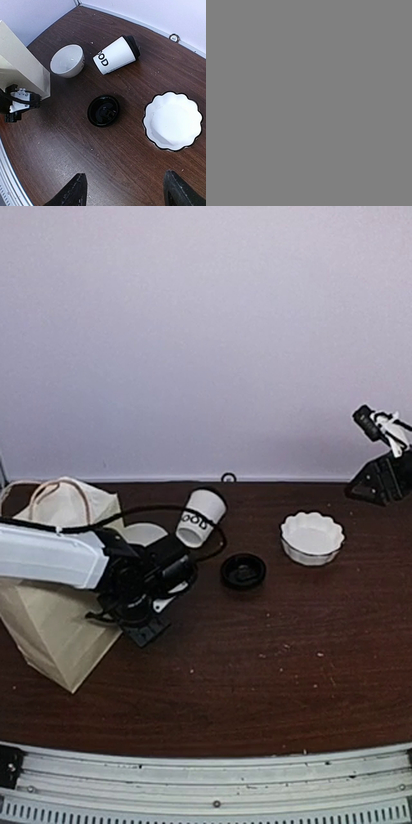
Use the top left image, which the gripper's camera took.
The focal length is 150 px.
Do you know how far the fingertips are from the takeout coffee cup at 115,55? (Unit: centimetres)
34.1 centimeters
Align with the loose round black lid at 103,110: left or right?
Left
how far sideways is the tan paper bag at 14,59 from the tool tip
(Unit: centimetres)
Left: 28.2 centimeters
Is the scalloped white bowl at 173,120 on the gripper's right or left side?
Right
